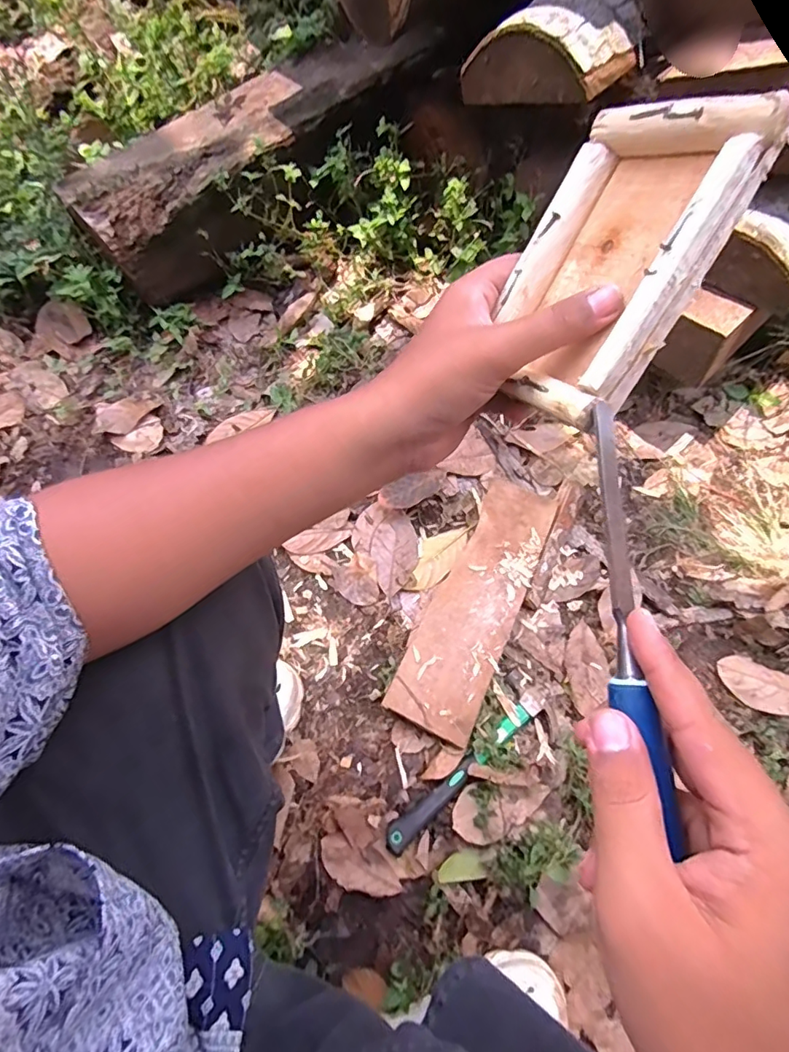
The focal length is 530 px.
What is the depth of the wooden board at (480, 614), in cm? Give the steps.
Edges: (522, 488), (422, 729)
True span ≈ 37.4 cm
Apparent span = √((522 − 422)² + (729 − 488)²) = 261 px
Distance = focal length × true span / apparent span = 530 × 37.4 / 261 = 75.9 cm
